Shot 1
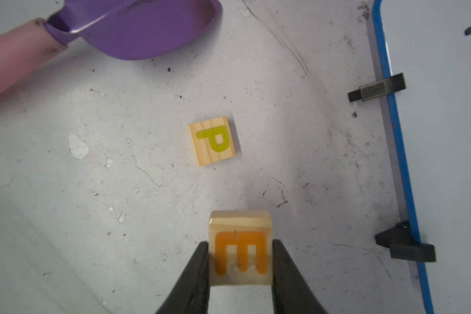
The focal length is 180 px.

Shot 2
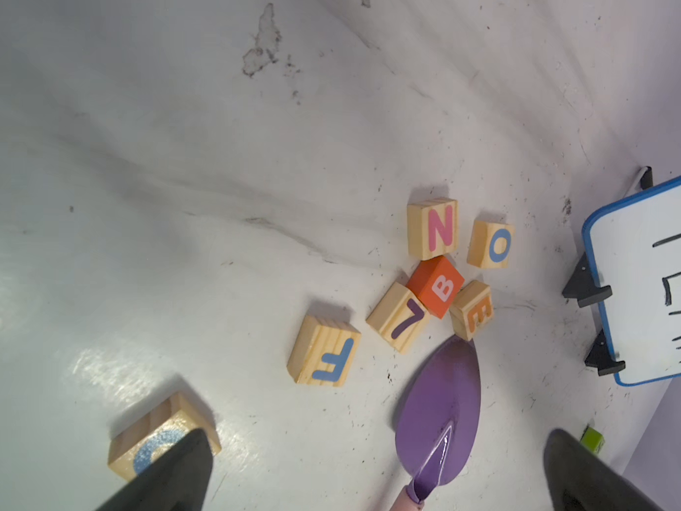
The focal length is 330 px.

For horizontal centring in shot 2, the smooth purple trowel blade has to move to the left.
